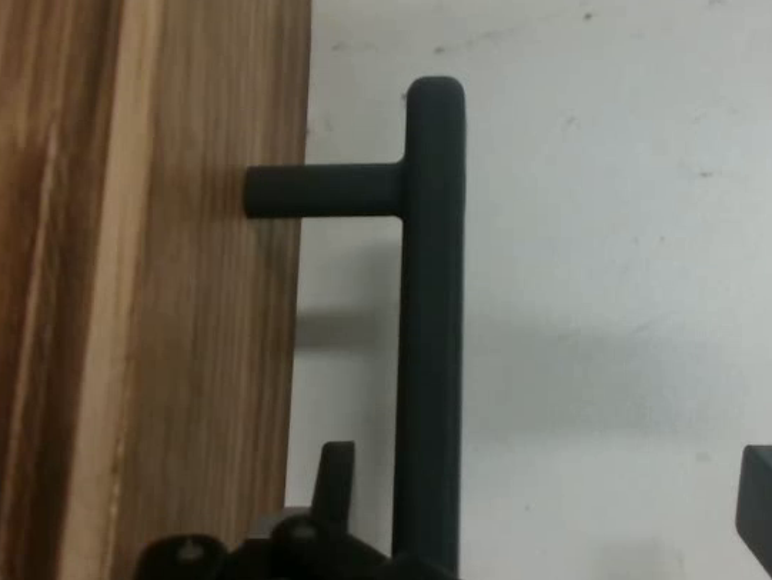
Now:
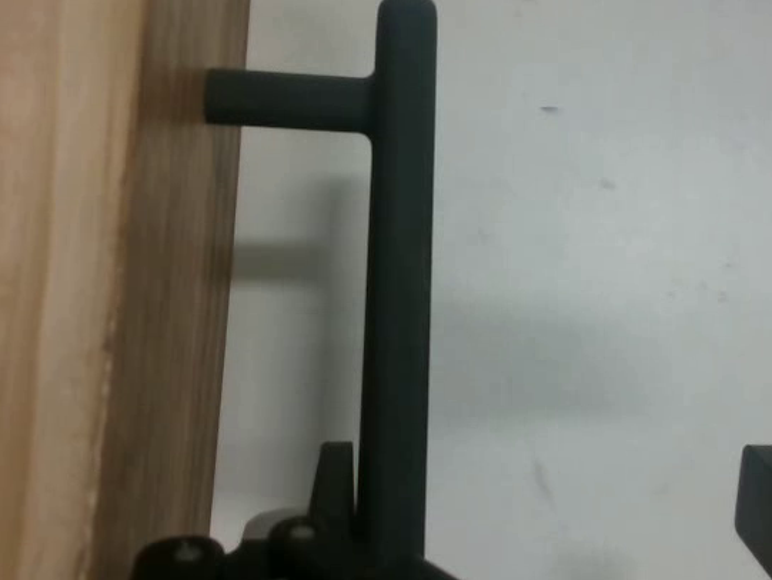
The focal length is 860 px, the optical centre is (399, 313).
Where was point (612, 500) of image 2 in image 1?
out of view
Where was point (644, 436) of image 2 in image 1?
out of view
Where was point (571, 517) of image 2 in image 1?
out of view
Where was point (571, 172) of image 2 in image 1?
out of view
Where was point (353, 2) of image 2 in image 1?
out of view
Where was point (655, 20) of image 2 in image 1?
out of view
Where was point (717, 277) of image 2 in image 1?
out of view
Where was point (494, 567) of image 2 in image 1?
out of view
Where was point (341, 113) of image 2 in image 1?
moved
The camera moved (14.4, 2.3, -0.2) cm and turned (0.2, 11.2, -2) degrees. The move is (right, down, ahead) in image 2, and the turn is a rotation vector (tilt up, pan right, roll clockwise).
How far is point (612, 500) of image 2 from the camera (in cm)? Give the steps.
Match in image 1: out of view, so can't triangulate
Depth: about 25.9 cm
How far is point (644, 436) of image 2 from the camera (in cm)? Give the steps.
Match in image 1: out of view, so can't triangulate
Depth: about 26.3 cm
